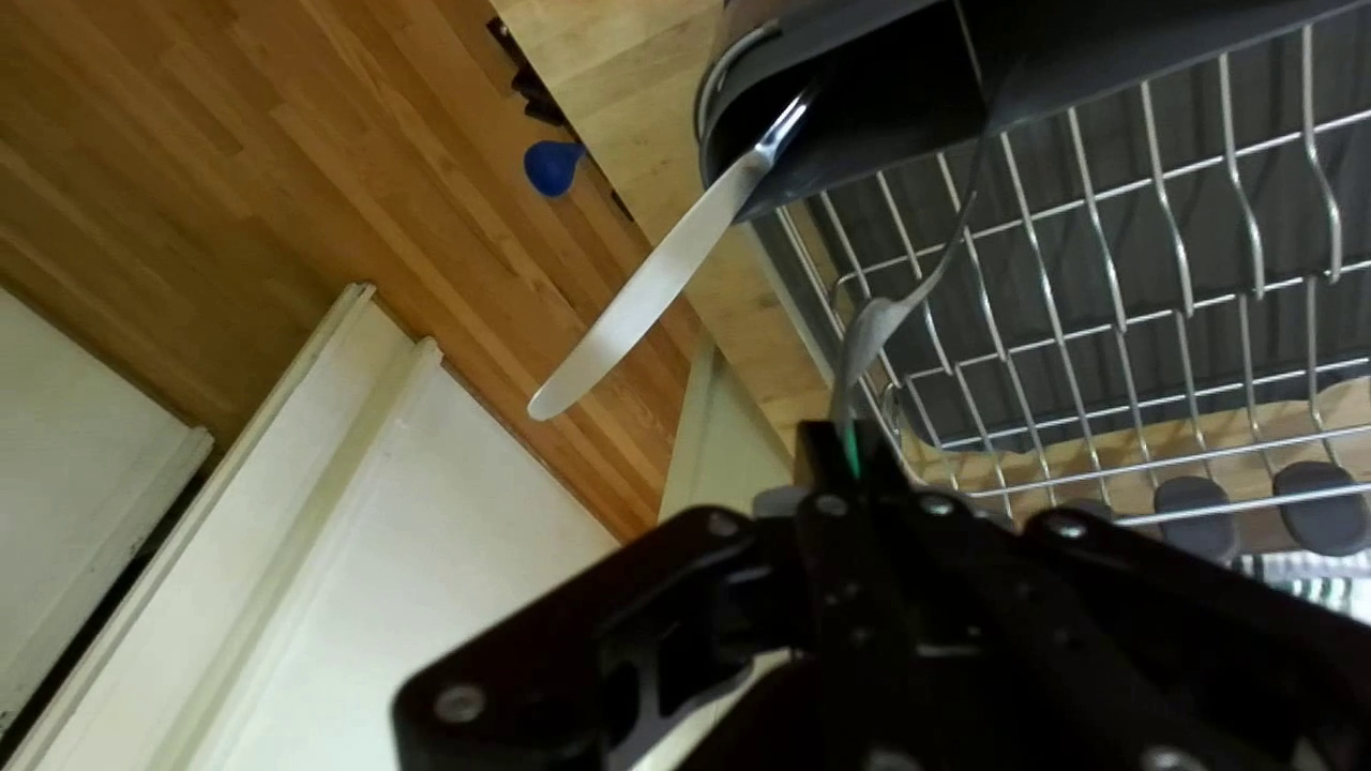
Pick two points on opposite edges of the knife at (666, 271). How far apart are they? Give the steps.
Physical span ≈ 16.6 cm
Edge pixels: (542, 420), (813, 97)
Apparent span = √((813 − 542)² + (420 − 97)²) = 422 px
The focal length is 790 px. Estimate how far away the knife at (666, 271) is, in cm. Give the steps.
Depth = focal length × physical span / apparent span = 790 × 16.6 / 422 = 31.1 cm
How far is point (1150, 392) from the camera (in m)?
0.479
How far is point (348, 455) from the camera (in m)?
1.619
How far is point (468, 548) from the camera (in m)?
1.839
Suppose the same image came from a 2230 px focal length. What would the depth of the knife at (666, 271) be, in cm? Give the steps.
Depth = focal length × physical span / apparent span = 2230 × 16.6 / 422 = 87.7 cm
